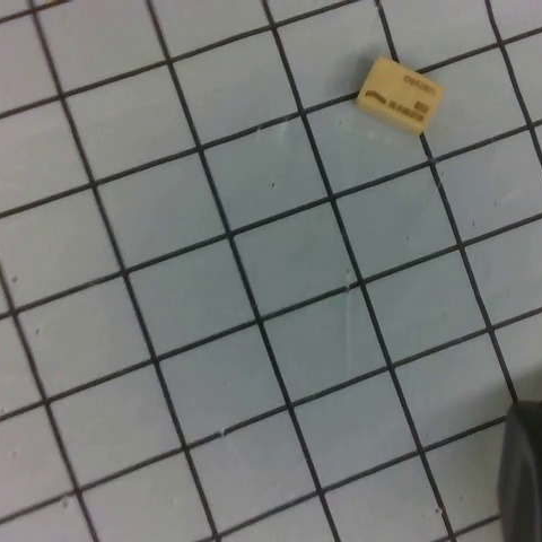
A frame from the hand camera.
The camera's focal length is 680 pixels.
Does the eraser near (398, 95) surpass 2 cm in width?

yes

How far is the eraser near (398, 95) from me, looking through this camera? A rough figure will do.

approximately 32 cm

